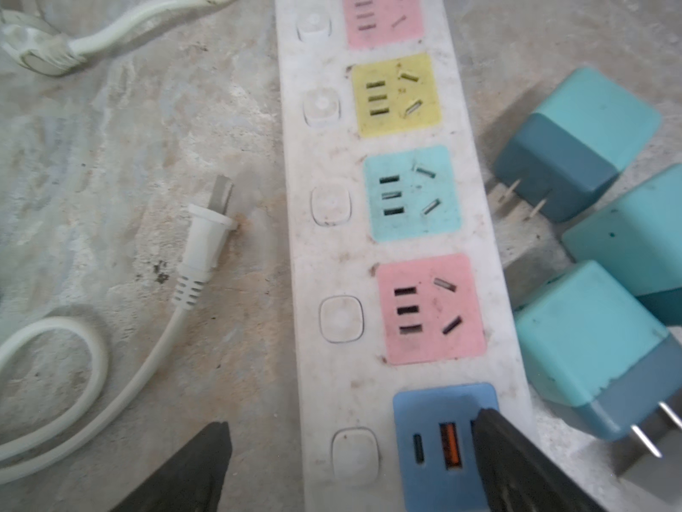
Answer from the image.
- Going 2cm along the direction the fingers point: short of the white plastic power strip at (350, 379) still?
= No.
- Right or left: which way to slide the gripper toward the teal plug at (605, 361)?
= right
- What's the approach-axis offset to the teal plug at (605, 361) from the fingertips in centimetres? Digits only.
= 1.3
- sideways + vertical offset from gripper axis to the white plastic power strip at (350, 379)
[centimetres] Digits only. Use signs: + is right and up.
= (-0.2, 1.1)
